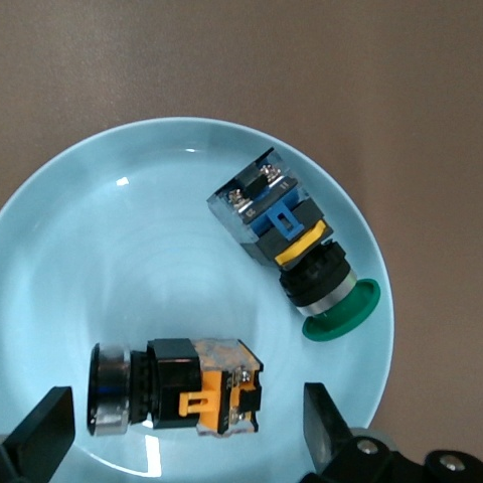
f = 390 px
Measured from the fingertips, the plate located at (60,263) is 8 cm away.
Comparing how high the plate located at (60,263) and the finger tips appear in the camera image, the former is higher.
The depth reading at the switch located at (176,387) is 15 cm.
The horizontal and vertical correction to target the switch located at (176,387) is 0 cm to the left and 1 cm up.
